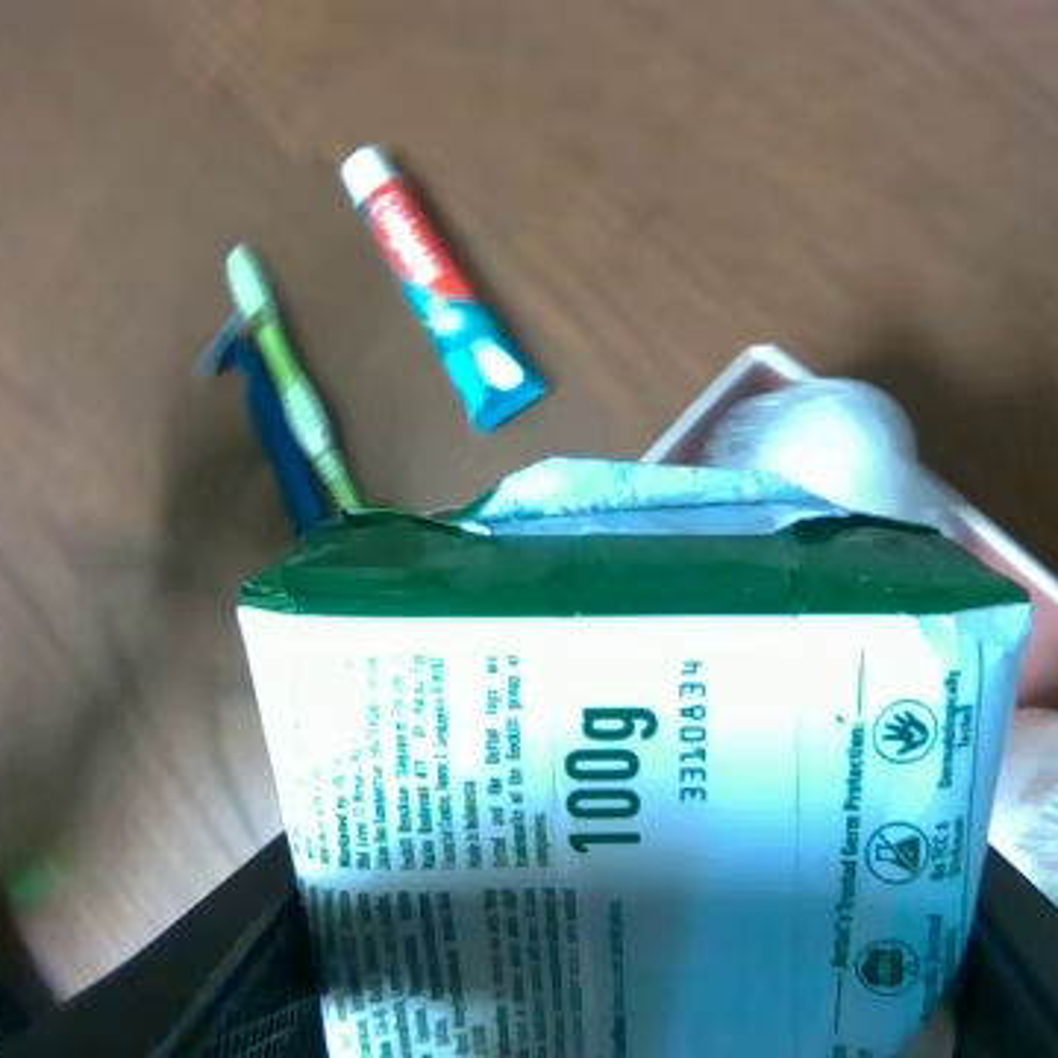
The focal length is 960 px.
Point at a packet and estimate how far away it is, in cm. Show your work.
Position in the image: (633, 686)
Opposite edges: (274, 758), (1000, 758)
Size in the image = 1000 - 274 = 726 px
Physical size ≈ 5.1 cm
Depth = focal length * physical size / size in the image = 960 * 5.1 / 726 = 6.7 cm
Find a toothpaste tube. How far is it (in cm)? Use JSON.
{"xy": [498, 383], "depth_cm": 41.3}
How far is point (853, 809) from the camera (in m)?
0.067
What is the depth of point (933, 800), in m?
0.066
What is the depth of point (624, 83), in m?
0.431
